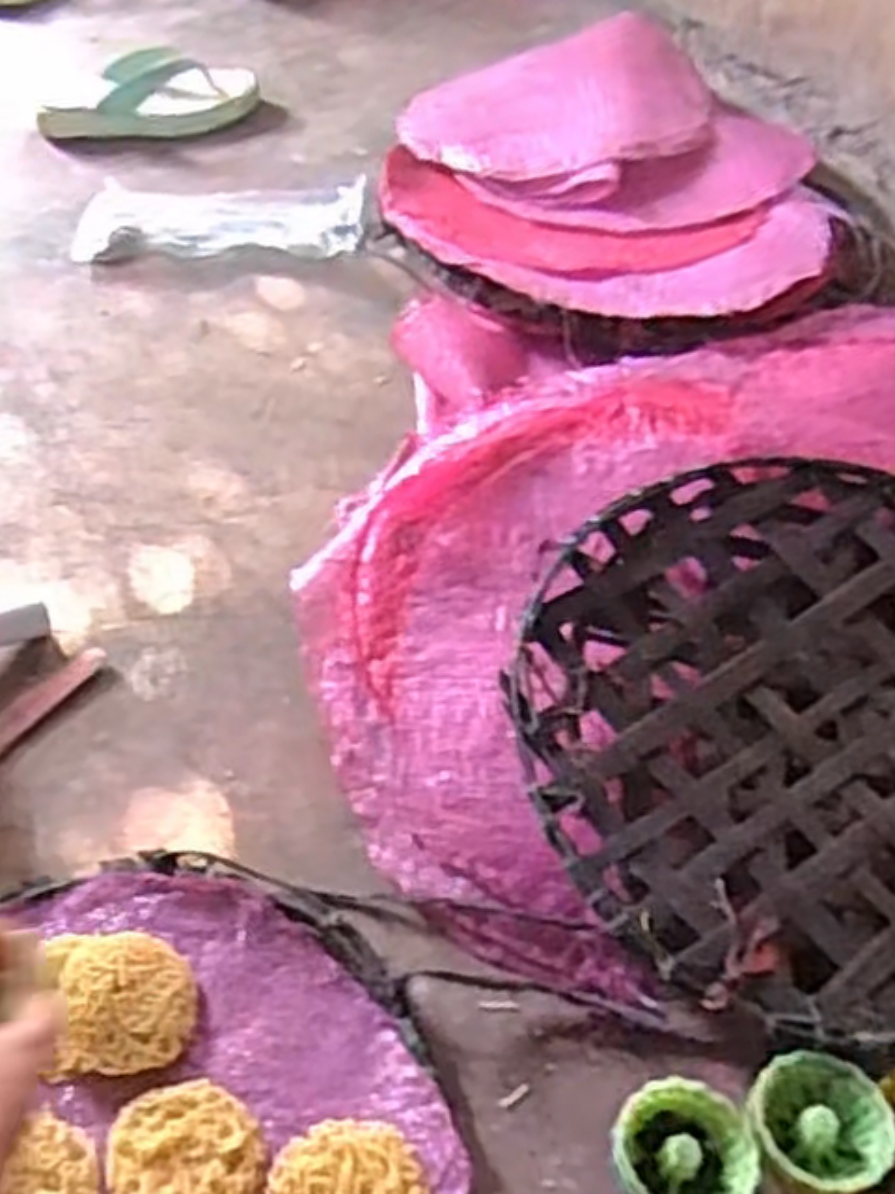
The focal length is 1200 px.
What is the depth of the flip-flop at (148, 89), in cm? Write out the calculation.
Edge pixels: (38, 108), (260, 103)
Actual span ~ 23.8 cm
Span in pixels = sqrt((260 - 38)**2 + (108 - 103)**2) = 222 px
Depth = focal length * actual span / span in pixels = 1200 * 23.8 / 222 = 128.6 cm
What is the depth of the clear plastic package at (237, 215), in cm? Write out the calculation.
Edge pixels: (76, 226), (367, 217)
Actual span ~ 27.2 cm
Span in pixels = sqrt((367 - 76)**2 + (226 - 217)**2) = 291 px
Depth = focal length * actual span / span in pixels = 1200 * 27.2 / 291 = 112.2 cm
